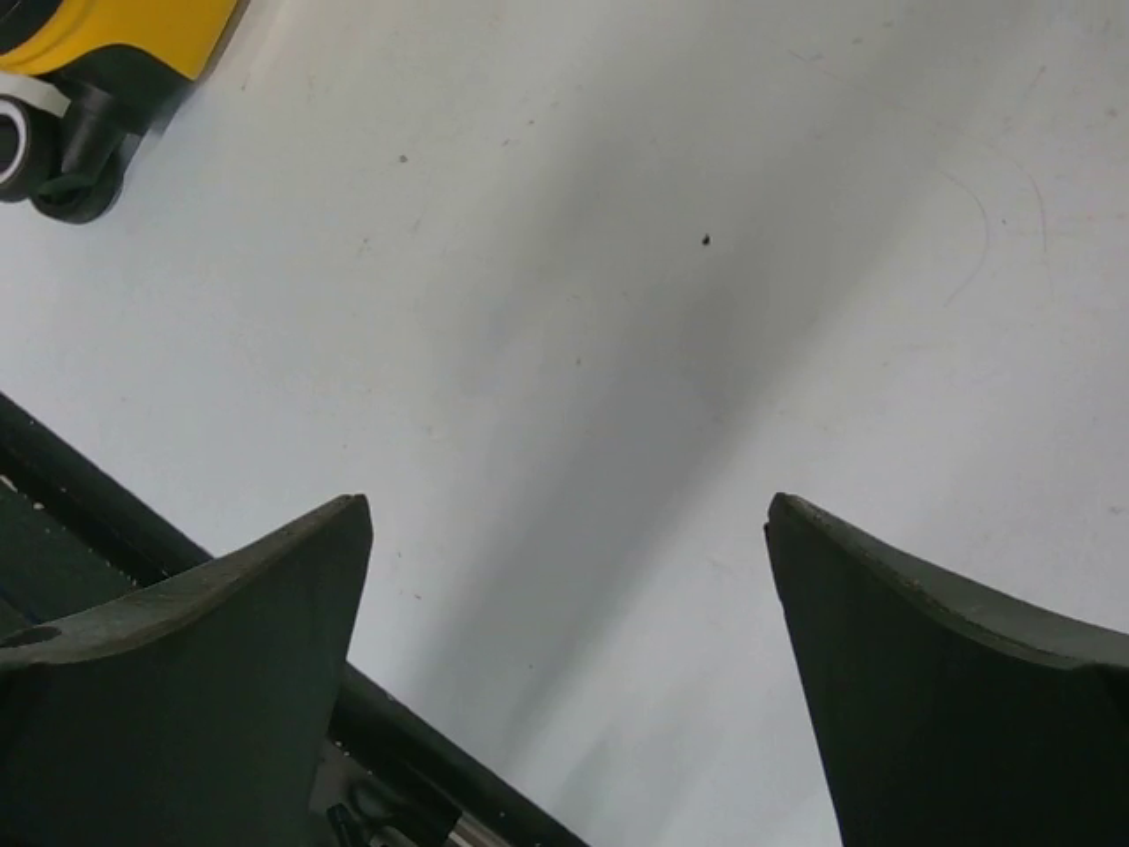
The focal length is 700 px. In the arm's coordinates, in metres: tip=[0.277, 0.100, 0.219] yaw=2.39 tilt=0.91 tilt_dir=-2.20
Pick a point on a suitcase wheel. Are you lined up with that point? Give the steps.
Suitcase wheel: pixel (80, 159)
Spot straight below the gripper: (634, 457)
Offset right in the image ≈ -0.288 m
Offset up in the image ≈ 0.159 m
Image right, in the arm's axes = (cos(yaw), sin(yaw)) = (cos(2.39), sin(2.39)) = (-0.731, 0.683)
Image up, in the arm's axes = (-sin(yaw), cos(yaw)) = (-0.683, -0.731)
Move = offset right × image right + offset up × image up = -0.288 × (-0.731, 0.683) + 0.159 × (-0.683, -0.731) = (0.102, -0.313) m
Goal = tip + move = (0.277, 0.100) + (0.102, -0.313) = (0.379, -0.213) m
Distance to move = √(0.102² + (-0.313)²) = 0.329 m
Lined up (within 0.02 m)? 0.329 ≥ 0.02, so no
